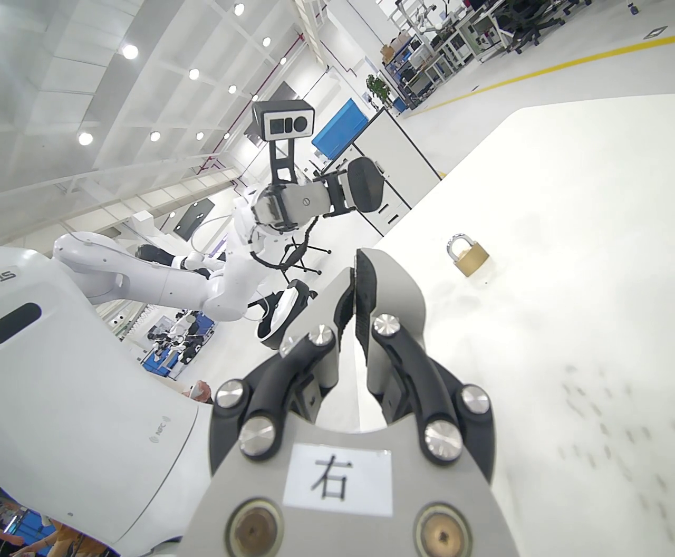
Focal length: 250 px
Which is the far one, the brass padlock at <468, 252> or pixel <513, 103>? It would be pixel <513, 103>.
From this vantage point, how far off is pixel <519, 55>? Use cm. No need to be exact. It's roughly 313cm from the lens.
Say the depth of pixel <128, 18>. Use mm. 2411mm, roughly.
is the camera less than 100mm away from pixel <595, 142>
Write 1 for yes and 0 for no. 0
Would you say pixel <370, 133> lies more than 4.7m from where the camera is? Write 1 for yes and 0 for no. 0
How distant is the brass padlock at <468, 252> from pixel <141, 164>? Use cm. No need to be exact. I'd say 570cm.
